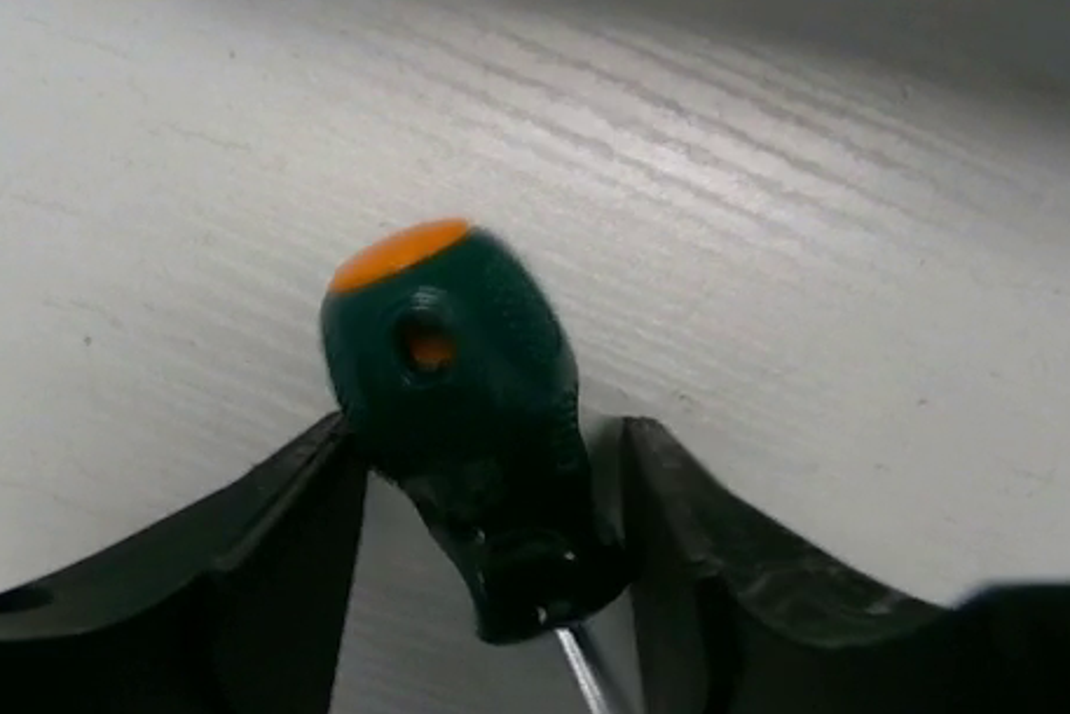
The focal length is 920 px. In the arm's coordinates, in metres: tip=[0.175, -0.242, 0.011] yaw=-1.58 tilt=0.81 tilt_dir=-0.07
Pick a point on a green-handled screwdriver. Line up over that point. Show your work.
Green-handled screwdriver: pixel (443, 342)
Spot straight below the gripper: (490, 433)
Offset right in the image ≈ -0.006 m
Offset up in the image ≈ 0.016 m
Image right, in the arm's axes = (cos(yaw), sin(yaw)) = (cos(-1.58), sin(-1.58)) = (-0.009, -1.000)
Image up, in the arm's axes = (-sin(yaw), cos(yaw)) = (1.000, -0.009)
Move = offset right × image right + offset up × image up = -0.006 × (-0.009, -1.000) + 0.016 × (1.000, -0.009) = (0.016, 0.006) m
New position = tip + move = (0.175, -0.242) + (0.016, 0.006) = (0.191, -0.236) m
Distance to move = √(0.016² + 0.006²) = 0.017 m
Already lined up (within 0.02 m)? 0.017 < 0.02, so yes
